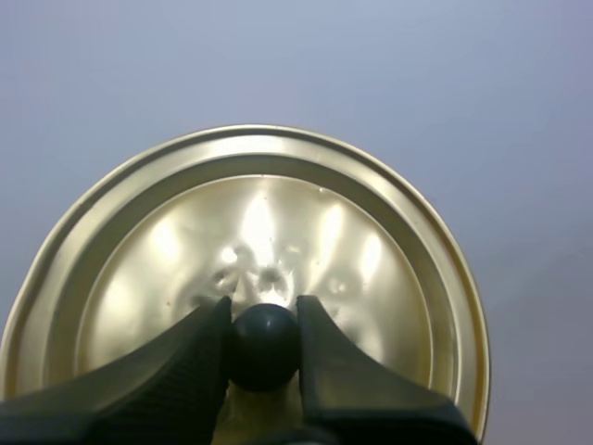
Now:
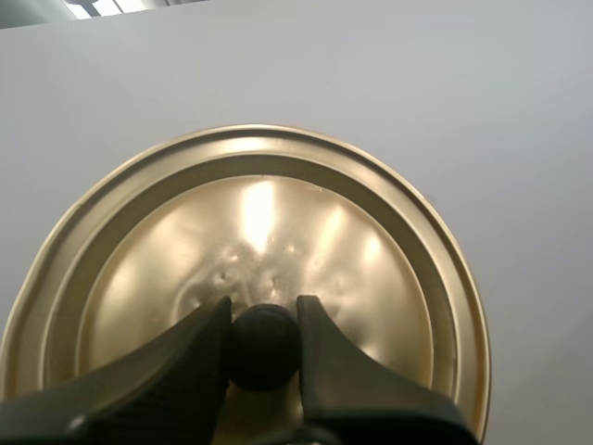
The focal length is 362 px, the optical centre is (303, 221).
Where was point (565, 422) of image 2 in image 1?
[566, 322]
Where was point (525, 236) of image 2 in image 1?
[559, 111]
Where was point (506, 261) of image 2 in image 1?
[531, 144]
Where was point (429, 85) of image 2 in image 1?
out of view
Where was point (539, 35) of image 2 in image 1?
out of view
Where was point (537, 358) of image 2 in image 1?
[550, 257]
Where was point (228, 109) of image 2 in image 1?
out of view
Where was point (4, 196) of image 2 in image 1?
out of view
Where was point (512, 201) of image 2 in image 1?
[551, 63]
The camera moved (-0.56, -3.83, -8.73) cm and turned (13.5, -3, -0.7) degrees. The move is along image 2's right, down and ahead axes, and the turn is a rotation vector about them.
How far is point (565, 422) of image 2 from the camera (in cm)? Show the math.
Same point in image 1: (566, 322)
Lens distortion: small
Without the rotation = (566, 322) rotated by (-13.5, 3, 0.7) degrees = (625, 434)
Disparity in x = 625 - 565 = 60 px
Pixels from centre = 625 - 303 = 322 px
Depth = (focal length * move right - pixels from centre * move ahead) / disparity = (362 * (-0.56) - 322 * (-8.73)) / 60 = (-202.72 - (-2811.06)) / 60 = 2608.34 / 60 = 43.5 cm
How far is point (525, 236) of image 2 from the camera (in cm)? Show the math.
Same point in image 1: (559, 111)
Lens distortion: small
Without the rotation = (559, 111) rotated by (-13.5, 3, 0.7) degrees = (578, 200)
Disparity in x = 578 - 525 = 53 px
Pixels from centre = 578 - 303 = 275 px
Depth = (focal length * move right - pixels from centre * move ahead) / disparity = (362 * (-0.56) - 275 * (-8.73)) / 53 = (-202.72 - (-2400.75)) / 53 = 2198.03 / 53 = 41.5 cm
